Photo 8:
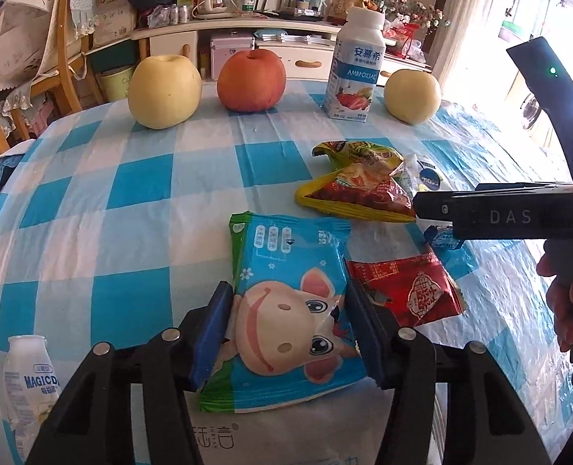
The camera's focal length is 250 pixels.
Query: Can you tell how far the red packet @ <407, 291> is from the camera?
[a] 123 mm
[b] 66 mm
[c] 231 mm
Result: a
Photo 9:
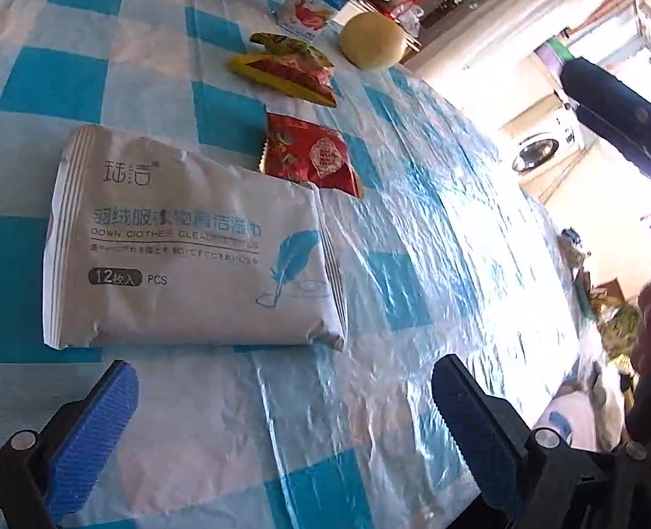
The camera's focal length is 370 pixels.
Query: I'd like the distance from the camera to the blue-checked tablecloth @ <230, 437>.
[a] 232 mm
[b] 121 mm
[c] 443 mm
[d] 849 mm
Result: b
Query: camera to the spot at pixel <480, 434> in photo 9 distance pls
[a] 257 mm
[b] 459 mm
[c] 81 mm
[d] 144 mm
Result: c
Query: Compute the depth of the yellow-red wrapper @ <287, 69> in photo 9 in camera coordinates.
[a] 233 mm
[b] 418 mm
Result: a
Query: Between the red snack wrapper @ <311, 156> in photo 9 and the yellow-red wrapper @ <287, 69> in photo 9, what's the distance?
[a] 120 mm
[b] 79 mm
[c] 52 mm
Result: b
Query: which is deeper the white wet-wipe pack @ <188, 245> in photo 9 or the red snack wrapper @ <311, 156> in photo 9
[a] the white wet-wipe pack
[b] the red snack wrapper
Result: b
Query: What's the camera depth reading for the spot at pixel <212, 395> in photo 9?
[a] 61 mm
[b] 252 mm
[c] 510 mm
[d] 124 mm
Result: d
